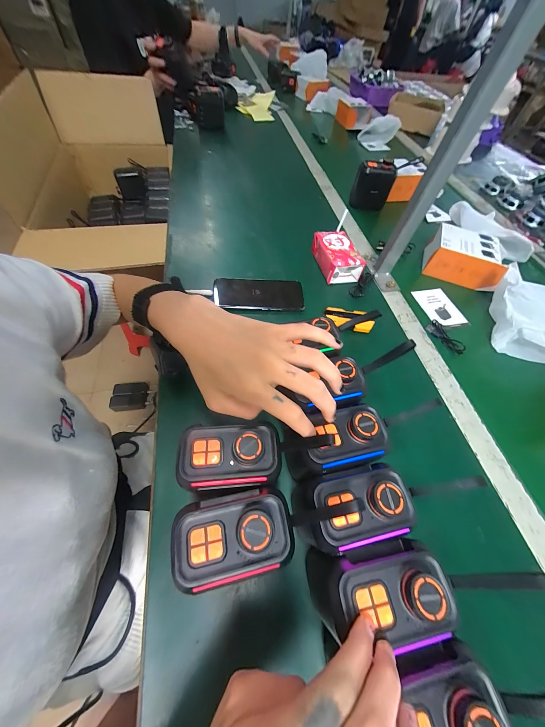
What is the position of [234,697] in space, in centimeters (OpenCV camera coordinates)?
(-2.1, 18.5, 13.6)

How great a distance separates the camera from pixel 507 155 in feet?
3.176

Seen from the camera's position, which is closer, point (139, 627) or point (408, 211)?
point (139, 627)

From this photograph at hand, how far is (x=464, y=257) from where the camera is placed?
1.531ft

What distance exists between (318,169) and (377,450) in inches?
32.65

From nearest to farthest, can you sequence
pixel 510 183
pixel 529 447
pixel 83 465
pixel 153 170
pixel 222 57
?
pixel 83 465 < pixel 529 447 < pixel 510 183 < pixel 153 170 < pixel 222 57

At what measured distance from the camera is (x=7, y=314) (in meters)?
0.173

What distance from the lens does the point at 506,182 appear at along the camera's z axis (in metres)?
0.738

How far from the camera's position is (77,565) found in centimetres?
19.0

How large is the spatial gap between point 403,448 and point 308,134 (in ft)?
3.796

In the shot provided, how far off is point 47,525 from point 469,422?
468 millimetres

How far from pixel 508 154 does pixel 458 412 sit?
1286 mm

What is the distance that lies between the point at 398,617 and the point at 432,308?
0.470 meters

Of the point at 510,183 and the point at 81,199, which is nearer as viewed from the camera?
the point at 510,183

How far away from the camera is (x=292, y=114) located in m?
1.039

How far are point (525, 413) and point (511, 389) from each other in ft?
0.152

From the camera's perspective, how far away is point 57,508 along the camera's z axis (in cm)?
18.8

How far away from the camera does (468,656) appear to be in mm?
157

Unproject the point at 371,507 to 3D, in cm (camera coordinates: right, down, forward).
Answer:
(7.7, 11.3, 19.2)

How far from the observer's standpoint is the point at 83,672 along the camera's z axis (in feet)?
0.896

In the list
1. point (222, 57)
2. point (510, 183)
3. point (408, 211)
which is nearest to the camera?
point (408, 211)

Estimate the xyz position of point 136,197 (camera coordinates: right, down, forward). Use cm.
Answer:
(-53.2, -64.8, 95.7)

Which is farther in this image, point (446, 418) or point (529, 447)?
point (529, 447)
